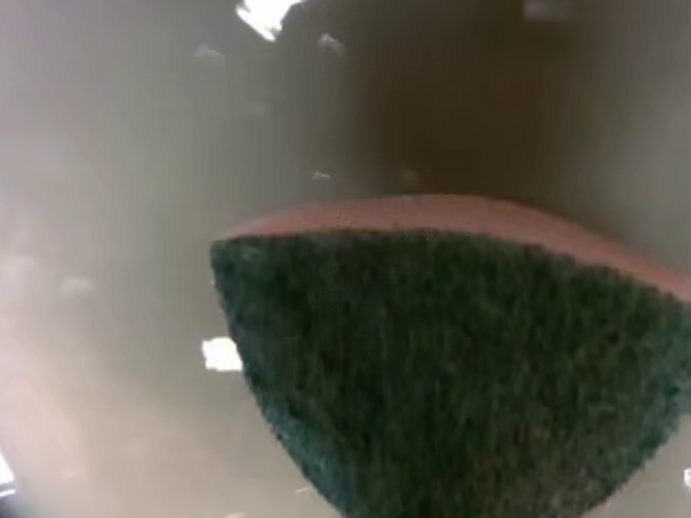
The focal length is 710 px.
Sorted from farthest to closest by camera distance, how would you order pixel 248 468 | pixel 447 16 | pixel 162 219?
1. pixel 248 468
2. pixel 162 219
3. pixel 447 16

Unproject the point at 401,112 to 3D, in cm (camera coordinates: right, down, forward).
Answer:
(0.9, -2.2, 10.9)

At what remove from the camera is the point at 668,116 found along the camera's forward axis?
10.5 centimetres

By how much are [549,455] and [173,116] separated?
0.076 meters

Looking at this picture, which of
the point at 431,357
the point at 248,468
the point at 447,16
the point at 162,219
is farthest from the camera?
the point at 248,468

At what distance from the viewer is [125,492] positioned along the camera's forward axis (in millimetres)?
154

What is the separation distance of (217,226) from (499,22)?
0.055 metres

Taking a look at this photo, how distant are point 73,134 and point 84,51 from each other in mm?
13

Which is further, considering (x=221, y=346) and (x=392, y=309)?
(x=221, y=346)

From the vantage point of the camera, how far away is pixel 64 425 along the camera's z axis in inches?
5.75

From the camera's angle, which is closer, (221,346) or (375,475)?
(375,475)

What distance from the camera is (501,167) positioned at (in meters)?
0.111

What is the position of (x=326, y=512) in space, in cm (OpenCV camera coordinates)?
(-0.4, 5.5, 15.2)

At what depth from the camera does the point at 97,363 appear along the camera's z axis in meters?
0.138

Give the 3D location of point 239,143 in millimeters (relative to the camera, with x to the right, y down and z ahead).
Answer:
(-16, -18, 115)

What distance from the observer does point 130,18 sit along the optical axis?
10.8cm

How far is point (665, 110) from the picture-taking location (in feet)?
0.342

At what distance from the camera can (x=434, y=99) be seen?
0.353 feet

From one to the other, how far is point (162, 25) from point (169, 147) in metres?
0.018

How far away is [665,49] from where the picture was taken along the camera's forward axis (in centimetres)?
10.0

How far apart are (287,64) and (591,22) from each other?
4.4 cm

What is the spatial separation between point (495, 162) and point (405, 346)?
4.7cm
